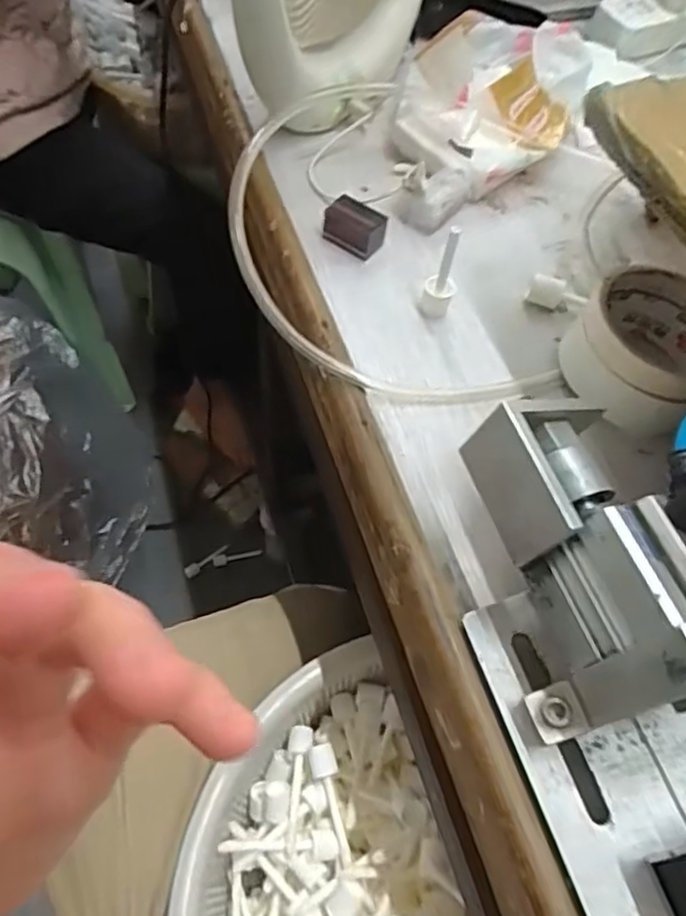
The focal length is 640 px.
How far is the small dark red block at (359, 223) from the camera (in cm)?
43.4
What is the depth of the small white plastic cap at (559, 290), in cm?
41.2
